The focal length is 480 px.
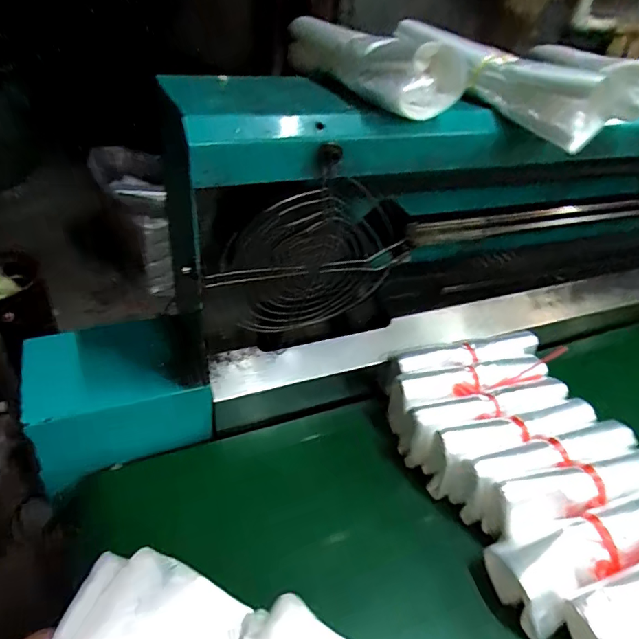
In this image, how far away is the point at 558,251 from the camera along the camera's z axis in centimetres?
63.8

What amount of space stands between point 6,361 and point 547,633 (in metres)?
1.304

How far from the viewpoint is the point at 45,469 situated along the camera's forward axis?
0.452 meters

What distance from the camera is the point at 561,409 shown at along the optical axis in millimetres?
538

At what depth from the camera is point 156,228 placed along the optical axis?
1.671 meters

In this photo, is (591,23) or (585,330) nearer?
(585,330)

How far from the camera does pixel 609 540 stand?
42.8cm

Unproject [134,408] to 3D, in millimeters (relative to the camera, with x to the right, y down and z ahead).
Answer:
(-176, 85, 460)

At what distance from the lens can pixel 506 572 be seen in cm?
42.0

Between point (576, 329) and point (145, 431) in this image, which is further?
point (576, 329)

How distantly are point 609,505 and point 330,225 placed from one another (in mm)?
364

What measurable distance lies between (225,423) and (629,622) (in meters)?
0.395

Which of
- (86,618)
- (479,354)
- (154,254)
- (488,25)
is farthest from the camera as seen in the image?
(154,254)

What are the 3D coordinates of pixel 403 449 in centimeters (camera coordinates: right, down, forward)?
(9.1, 14.0, 52.1)

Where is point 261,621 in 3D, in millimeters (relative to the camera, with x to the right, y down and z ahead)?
(-42, 217, 347)

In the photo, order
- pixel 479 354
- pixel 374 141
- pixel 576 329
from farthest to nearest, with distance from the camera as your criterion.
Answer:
1. pixel 576 329
2. pixel 479 354
3. pixel 374 141

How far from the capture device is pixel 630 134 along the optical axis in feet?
1.621

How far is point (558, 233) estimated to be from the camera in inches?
23.87

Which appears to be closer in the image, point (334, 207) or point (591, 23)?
point (334, 207)

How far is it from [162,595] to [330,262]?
0.286 metres

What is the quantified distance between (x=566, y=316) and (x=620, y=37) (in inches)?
43.13

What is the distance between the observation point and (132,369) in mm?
485

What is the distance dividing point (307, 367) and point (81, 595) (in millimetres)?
293
